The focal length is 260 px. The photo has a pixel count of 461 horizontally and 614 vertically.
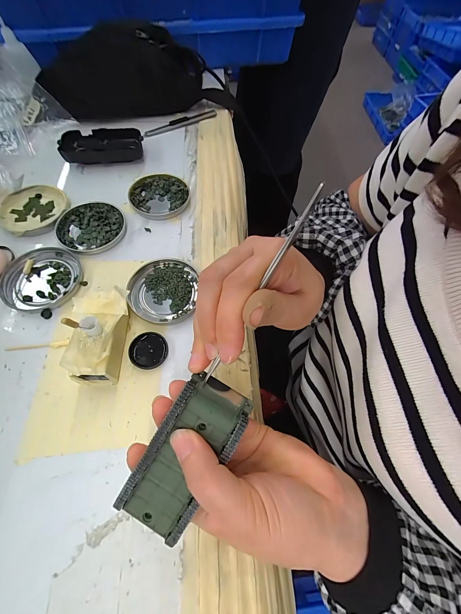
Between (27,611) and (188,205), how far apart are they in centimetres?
38.7

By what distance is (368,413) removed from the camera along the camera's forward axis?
0.178m

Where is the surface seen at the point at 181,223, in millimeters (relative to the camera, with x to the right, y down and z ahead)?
(-63, -107, 334)

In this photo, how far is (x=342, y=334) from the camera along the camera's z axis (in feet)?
0.725

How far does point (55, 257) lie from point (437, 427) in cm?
37.5

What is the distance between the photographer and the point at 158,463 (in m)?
0.155

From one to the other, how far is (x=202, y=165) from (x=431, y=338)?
350mm

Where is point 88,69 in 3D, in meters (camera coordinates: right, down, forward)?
(-0.215, -0.361, 0.394)

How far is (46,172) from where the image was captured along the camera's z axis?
37.9 centimetres

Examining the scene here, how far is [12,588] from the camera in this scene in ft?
0.582

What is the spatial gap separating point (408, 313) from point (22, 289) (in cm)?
36.0

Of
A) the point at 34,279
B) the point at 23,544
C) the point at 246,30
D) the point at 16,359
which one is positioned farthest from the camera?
the point at 246,30

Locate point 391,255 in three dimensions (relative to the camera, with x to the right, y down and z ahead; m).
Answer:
(0.120, -0.039, 0.193)

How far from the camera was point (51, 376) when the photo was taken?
0.787ft

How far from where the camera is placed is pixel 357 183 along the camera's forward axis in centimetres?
31.9

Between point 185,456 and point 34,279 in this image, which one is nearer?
point 185,456

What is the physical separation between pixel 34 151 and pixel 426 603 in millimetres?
605

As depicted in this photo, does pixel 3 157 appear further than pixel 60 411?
Yes

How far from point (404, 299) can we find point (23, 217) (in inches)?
16.52

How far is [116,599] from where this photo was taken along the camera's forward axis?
0.579 feet

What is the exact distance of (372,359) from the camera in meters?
0.185

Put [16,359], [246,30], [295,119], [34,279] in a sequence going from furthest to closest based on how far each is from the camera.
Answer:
[295,119]
[246,30]
[34,279]
[16,359]

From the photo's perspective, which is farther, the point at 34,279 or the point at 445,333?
the point at 34,279
